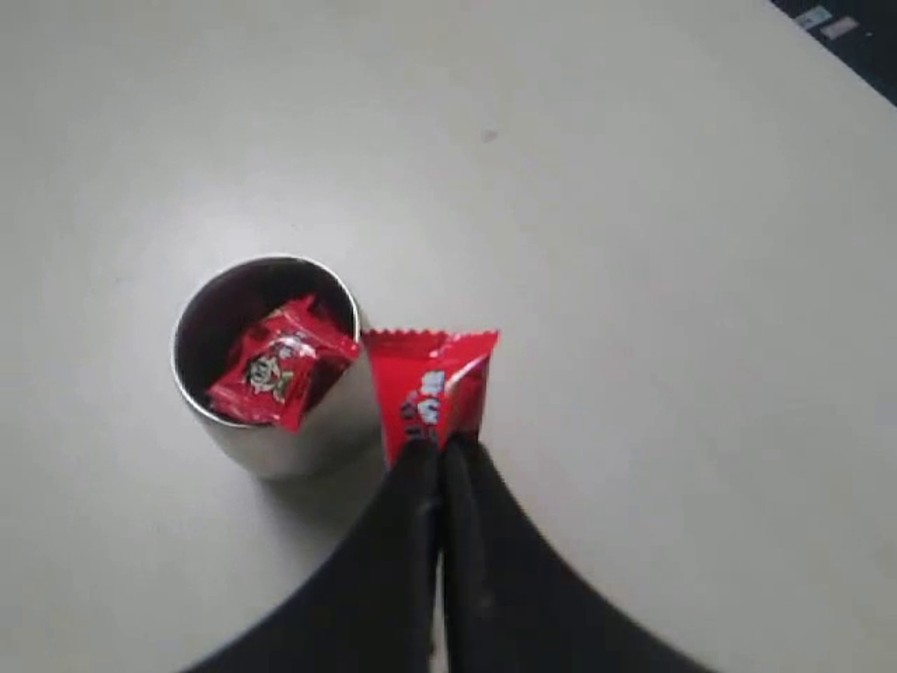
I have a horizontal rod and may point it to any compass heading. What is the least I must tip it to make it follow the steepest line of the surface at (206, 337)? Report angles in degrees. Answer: 76 degrees
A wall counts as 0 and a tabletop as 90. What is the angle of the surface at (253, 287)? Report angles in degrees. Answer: 19 degrees
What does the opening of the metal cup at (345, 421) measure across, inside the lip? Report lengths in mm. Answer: 63mm
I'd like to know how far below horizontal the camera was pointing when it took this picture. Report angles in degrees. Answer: 63 degrees
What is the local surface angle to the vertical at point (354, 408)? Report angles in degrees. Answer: 2 degrees
